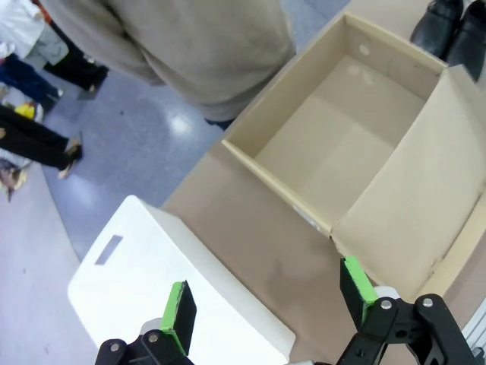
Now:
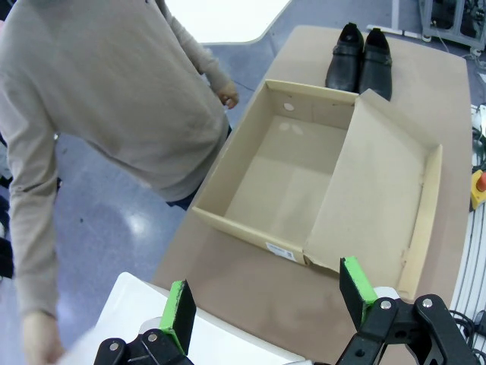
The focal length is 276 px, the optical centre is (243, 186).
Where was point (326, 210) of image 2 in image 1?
[373, 192]
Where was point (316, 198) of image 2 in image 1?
[365, 166]
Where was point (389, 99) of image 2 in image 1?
[476, 81]
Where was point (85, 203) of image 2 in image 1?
[129, 97]
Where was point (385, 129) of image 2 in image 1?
[465, 118]
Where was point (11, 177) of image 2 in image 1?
[56, 63]
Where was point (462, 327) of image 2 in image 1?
hidden
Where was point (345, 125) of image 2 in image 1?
[423, 94]
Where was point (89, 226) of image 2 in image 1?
[128, 121]
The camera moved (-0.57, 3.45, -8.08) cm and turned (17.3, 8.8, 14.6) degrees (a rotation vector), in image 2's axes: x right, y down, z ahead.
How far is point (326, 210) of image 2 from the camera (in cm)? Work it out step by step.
Match in image 1: (373, 192)
Lens distortion: too large to triangulate
Depth by eye ≈ 42.2 cm
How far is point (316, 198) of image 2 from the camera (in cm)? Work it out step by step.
Match in image 1: (365, 166)
Lens distortion: too large to triangulate
Depth by eye ≈ 55.5 cm
